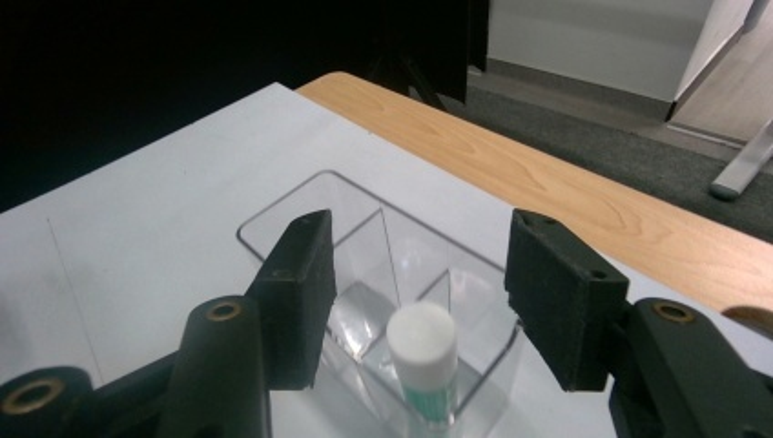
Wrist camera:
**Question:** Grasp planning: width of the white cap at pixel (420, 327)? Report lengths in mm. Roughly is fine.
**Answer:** Maybe 24 millimeters.

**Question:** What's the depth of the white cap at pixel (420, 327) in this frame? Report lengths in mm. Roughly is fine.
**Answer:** Its depth is about 144 millimeters.

